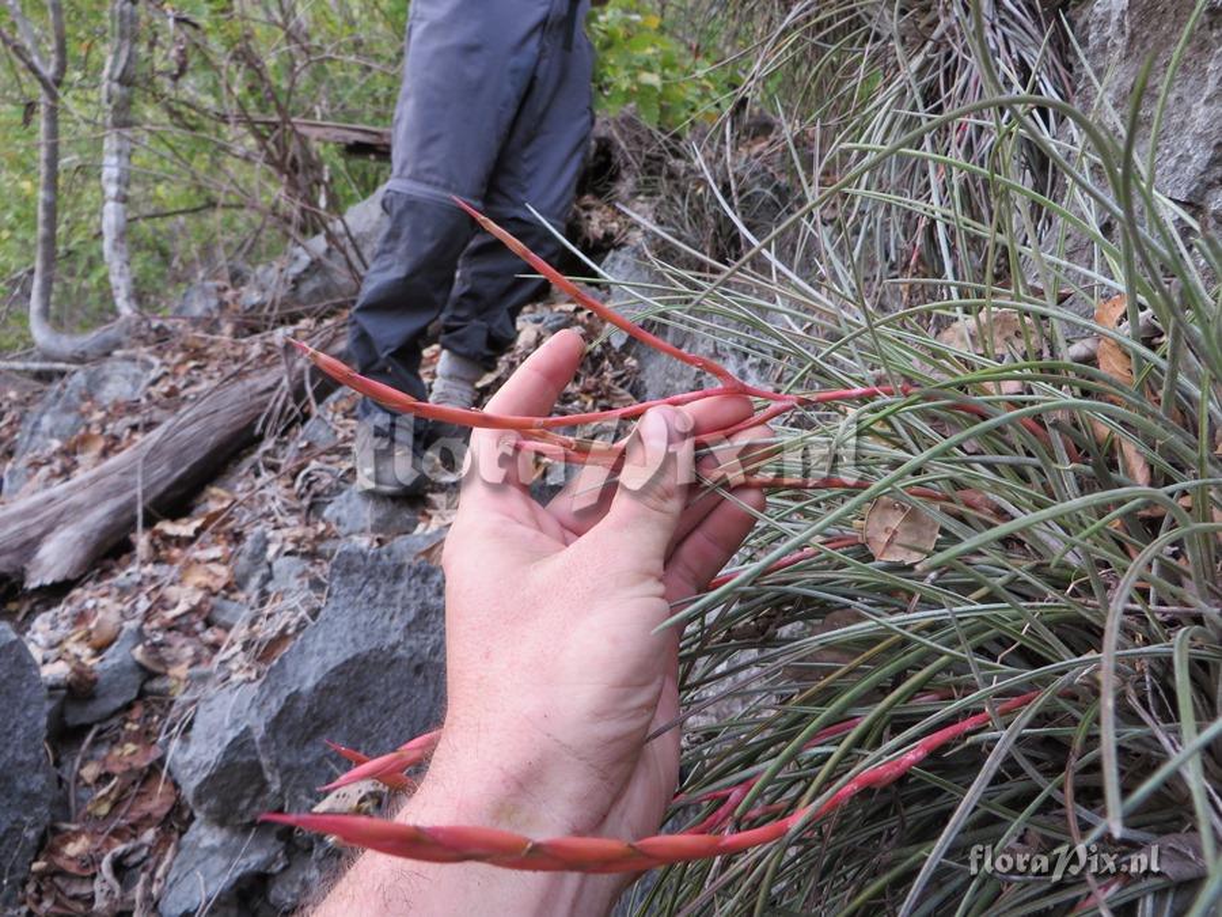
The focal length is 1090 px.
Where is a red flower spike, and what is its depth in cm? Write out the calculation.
Position in the image: (613, 849)
Opposite edges: (265, 817), (1036, 697)
Apparent span = √((1036 − 265)² + (817 − 697)²) = 780 px
Real span ≈ 25.1 cm
Distance = focal length × real span ÷ apparent span = 1090 × 25.1 ÷ 780 = 35.1 cm
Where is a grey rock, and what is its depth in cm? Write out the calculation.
Position in the image: (353, 670)
Opposite edges: (280, 795), (421, 561)
Apparent span = √((421 − 280)² + (795 − 561)²) = 273 px
Real span ≈ 24.9 cm
Distance = focal length × real span ÷ apparent span = 1090 × 24.9 ÷ 273 = 99.4 cm
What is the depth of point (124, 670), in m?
1.194
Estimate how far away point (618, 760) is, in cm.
51.3
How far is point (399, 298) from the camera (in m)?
1.273
